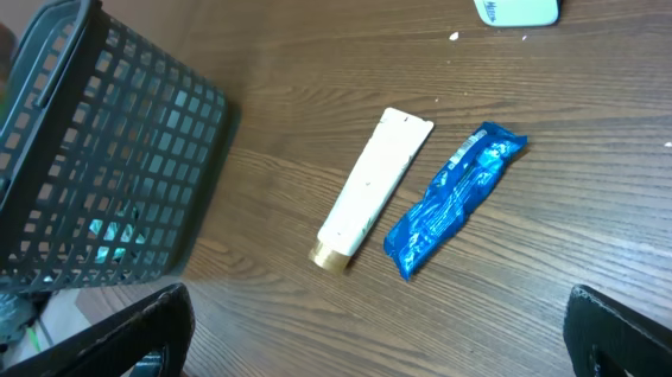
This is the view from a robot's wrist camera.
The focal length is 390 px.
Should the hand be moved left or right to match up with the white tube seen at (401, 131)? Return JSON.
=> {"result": "right"}
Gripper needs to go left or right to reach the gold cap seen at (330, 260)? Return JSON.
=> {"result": "left"}
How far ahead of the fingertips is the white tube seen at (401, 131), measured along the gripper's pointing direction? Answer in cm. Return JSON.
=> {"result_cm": 38.0}
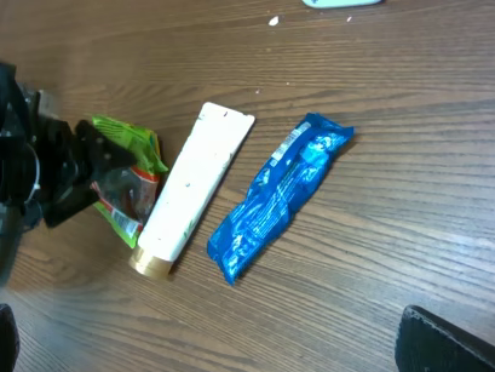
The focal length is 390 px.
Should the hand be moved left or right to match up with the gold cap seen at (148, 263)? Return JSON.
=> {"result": "left"}
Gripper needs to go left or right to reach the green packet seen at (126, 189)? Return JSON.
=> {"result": "left"}
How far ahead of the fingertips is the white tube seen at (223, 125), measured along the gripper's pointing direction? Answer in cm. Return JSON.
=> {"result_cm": 37.1}
